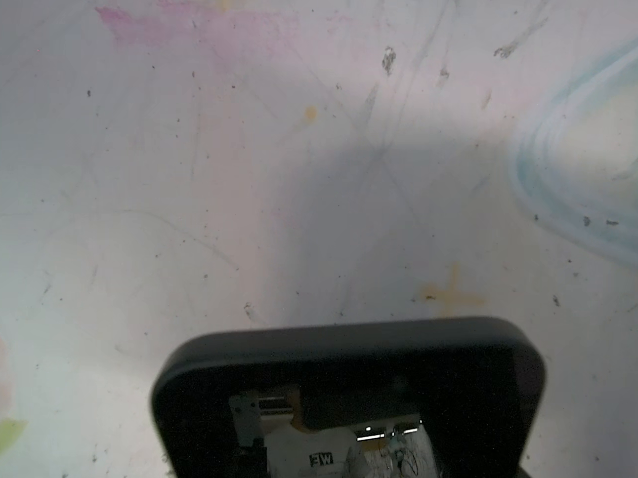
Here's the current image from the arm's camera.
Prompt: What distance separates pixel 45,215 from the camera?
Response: 14.3 centimeters

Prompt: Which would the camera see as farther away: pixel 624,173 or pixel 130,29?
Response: Pixel 130,29

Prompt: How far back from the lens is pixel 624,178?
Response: 11.3 centimeters

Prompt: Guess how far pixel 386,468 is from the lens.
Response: 6.6 centimeters

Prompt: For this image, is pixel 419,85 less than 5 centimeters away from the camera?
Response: No

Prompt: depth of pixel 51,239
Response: 14.2 centimeters

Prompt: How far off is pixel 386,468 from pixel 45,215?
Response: 15.2 centimeters

